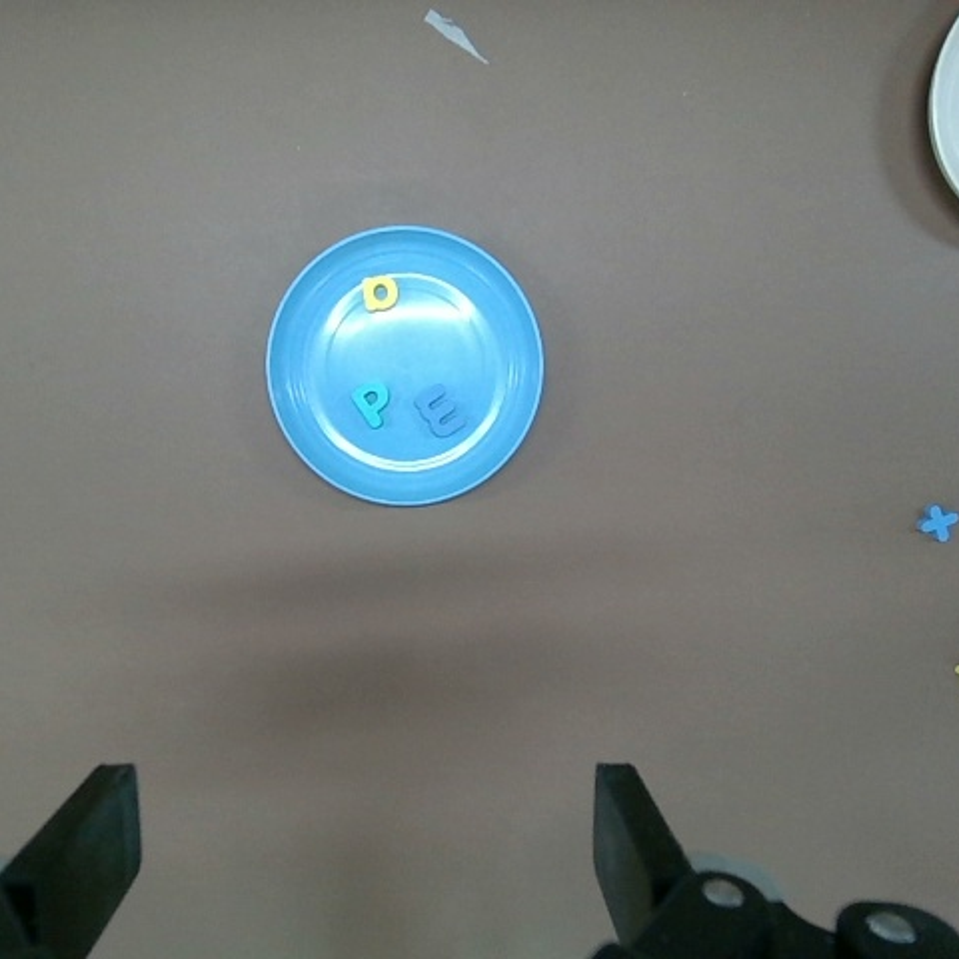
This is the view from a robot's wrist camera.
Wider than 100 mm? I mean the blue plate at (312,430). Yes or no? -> Yes.
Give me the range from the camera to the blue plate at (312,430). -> Approx. 56.4 cm.
